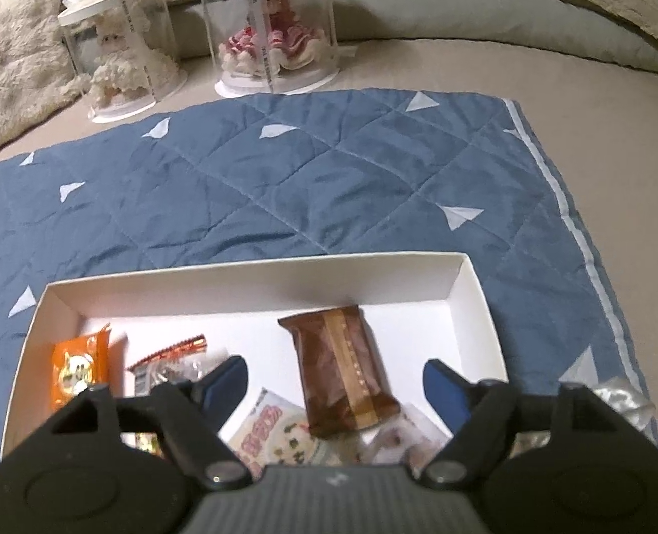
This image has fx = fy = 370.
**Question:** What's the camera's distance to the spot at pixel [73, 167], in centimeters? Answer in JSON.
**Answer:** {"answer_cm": 41}

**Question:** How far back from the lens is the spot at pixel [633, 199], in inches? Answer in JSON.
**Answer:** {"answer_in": 13}

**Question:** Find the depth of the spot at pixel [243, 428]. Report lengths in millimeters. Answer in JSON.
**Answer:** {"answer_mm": 206}

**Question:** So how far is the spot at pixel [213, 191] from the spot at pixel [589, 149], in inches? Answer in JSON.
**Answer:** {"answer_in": 18}

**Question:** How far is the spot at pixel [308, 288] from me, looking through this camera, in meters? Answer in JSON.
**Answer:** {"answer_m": 0.25}

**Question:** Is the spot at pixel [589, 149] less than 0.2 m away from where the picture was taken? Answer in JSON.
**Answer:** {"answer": false}

